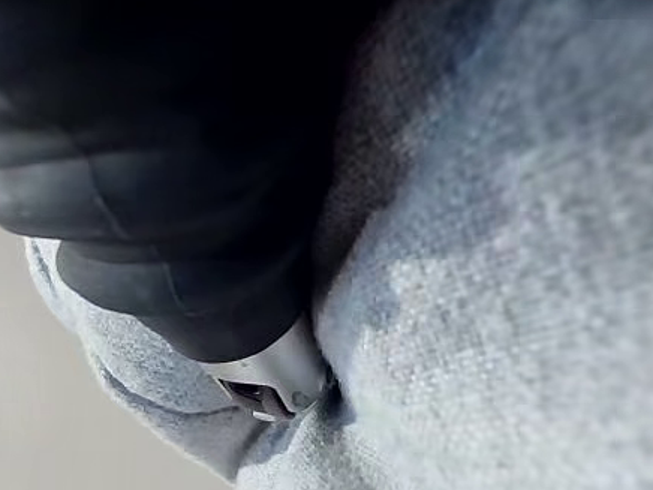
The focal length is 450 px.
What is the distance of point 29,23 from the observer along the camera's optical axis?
0.040 metres

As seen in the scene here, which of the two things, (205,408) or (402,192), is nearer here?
(402,192)

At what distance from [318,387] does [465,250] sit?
0.041 m

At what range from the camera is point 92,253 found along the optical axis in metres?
0.070

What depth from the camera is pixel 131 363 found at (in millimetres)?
105

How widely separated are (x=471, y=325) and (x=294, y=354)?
3.2cm

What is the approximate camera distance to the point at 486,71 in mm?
58

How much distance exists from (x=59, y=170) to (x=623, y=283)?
0.069 m

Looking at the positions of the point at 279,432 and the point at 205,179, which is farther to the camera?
the point at 279,432

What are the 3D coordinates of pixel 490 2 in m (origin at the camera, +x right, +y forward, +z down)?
(0.019, 0.056, -0.027)

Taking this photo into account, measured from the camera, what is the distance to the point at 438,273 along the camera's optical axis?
0.211 ft

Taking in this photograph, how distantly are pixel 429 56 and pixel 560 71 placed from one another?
1.6cm

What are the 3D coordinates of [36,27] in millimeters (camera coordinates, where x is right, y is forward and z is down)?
(-25, 41, -18)

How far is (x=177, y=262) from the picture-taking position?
6.9 centimetres

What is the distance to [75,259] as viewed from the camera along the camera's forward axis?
0.072 meters

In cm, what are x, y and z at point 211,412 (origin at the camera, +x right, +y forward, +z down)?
(-3.0, 11.4, 4.4)

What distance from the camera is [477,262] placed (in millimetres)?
61

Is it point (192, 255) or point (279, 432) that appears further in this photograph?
point (279, 432)

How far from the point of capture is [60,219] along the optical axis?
64 millimetres

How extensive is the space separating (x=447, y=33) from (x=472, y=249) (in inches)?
1.06

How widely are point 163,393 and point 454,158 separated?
89 mm
